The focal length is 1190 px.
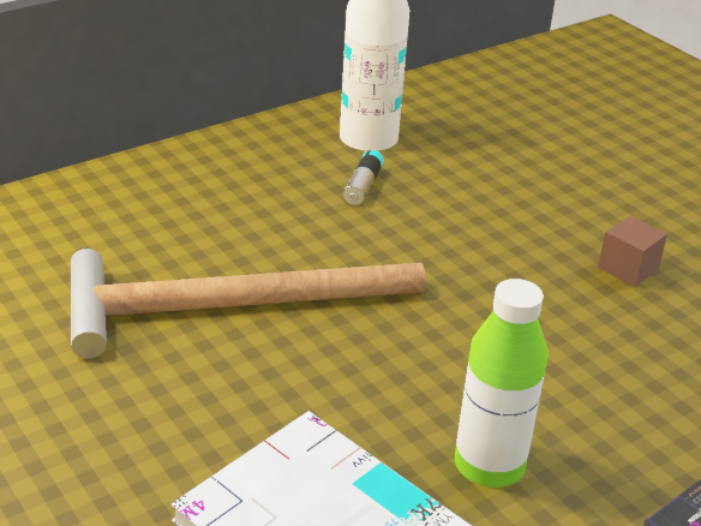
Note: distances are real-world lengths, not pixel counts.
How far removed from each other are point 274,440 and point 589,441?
231 millimetres

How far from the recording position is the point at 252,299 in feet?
3.17

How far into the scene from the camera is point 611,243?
1.03 metres

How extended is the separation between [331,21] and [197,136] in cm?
27.1

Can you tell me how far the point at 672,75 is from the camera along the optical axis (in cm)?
136.0

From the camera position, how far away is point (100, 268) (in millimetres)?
975

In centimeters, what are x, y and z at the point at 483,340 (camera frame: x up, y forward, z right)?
(-5.0, 77.6, 8.6)

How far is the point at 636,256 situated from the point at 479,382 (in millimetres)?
290

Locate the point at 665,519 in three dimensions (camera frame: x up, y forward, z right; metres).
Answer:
(-0.173, 0.815, 0.213)

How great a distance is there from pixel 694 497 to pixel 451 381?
194 millimetres

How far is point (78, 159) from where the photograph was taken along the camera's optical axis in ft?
4.17

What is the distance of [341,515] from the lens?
77.9 cm

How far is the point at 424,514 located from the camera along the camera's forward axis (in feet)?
2.57

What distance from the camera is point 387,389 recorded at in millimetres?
905
